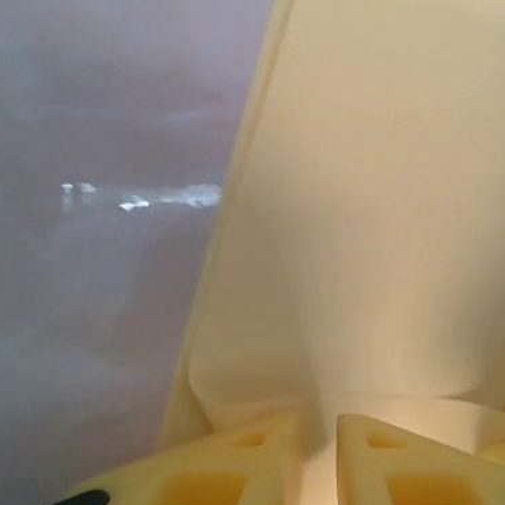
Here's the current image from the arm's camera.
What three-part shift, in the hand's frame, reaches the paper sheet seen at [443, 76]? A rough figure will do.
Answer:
Looks like 2 cm right, 6 cm up and 4 cm forward.
